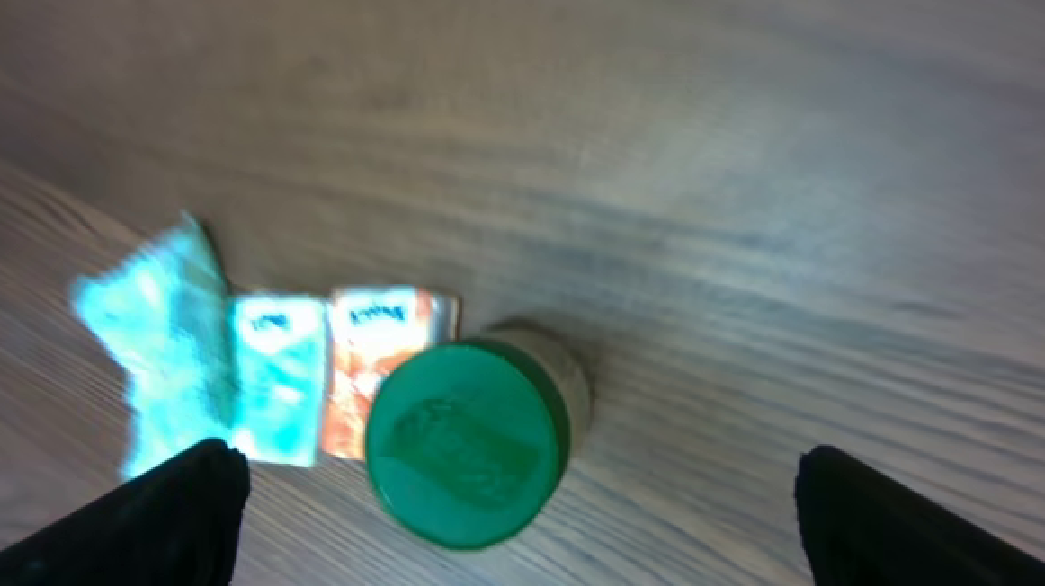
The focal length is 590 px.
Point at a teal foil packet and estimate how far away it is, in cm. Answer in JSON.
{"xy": [279, 322], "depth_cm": 26.4}
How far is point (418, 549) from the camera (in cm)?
27.4
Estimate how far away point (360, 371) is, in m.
0.252
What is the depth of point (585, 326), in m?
0.263
